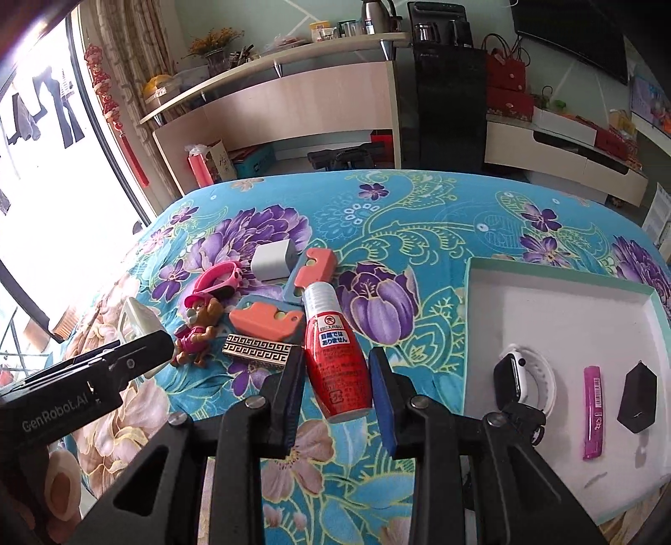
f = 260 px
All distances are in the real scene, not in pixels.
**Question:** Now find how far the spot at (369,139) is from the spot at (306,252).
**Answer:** 1.434 m

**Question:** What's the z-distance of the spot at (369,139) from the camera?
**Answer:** 1.377 m

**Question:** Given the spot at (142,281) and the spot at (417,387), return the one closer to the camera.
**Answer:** the spot at (417,387)

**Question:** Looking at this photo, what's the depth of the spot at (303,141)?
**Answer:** 1.530 m

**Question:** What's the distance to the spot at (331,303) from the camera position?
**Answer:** 0.135 m

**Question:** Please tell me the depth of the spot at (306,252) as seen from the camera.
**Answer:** 0.269 m

